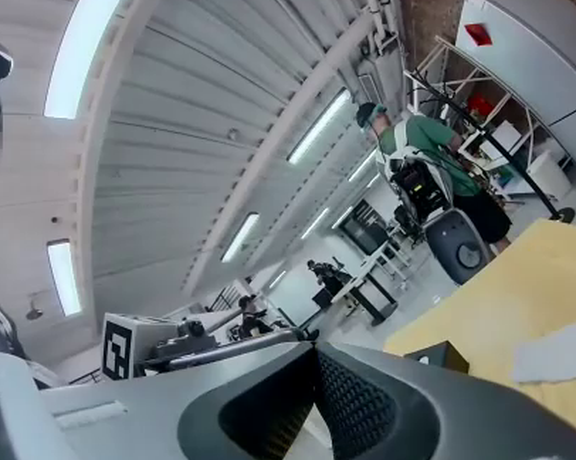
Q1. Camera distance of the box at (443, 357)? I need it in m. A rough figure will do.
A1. 0.3 m

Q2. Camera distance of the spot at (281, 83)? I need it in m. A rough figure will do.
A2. 2.1 m

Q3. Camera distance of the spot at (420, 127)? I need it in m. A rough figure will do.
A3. 1.0 m

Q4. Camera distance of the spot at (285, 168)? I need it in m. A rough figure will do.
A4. 3.5 m

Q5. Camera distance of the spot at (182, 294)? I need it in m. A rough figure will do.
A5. 4.1 m

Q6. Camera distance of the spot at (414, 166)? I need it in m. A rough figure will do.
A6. 1.0 m

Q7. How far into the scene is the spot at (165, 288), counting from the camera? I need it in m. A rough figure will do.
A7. 3.7 m

